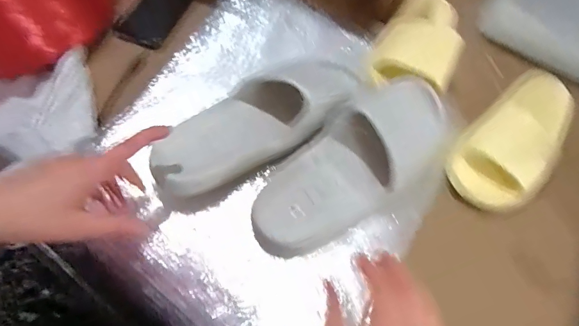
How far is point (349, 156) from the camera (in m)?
0.392
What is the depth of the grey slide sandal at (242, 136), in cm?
45.0
